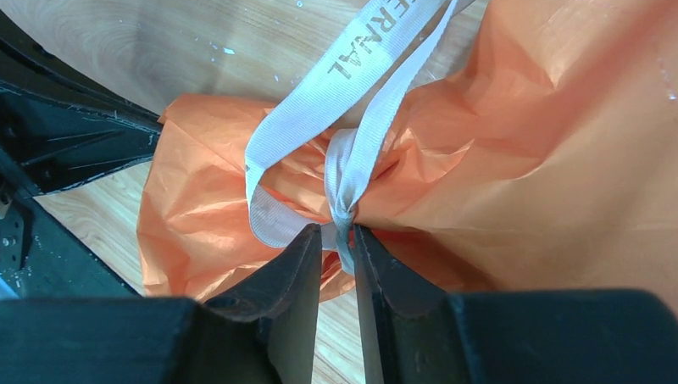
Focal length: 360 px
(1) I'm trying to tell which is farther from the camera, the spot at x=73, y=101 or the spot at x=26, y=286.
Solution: The spot at x=26, y=286, by depth.
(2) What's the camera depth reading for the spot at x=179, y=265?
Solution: About 190mm.
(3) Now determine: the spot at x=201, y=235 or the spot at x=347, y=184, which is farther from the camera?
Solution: The farther one is the spot at x=201, y=235.
